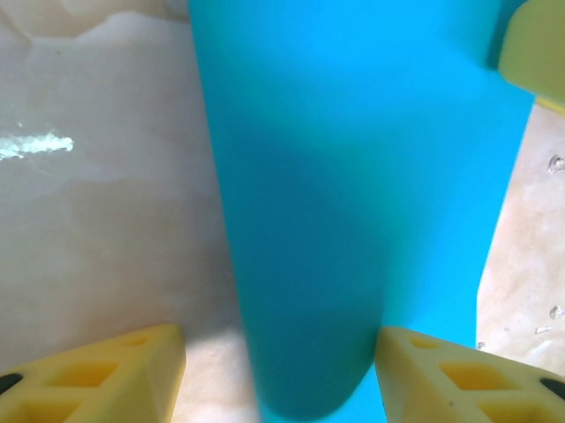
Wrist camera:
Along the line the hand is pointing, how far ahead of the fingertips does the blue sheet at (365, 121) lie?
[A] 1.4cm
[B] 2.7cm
B
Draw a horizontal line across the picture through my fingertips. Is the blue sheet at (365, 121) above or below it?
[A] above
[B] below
A
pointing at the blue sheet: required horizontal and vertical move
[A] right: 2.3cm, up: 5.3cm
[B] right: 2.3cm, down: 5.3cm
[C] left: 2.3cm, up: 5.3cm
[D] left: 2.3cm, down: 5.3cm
A
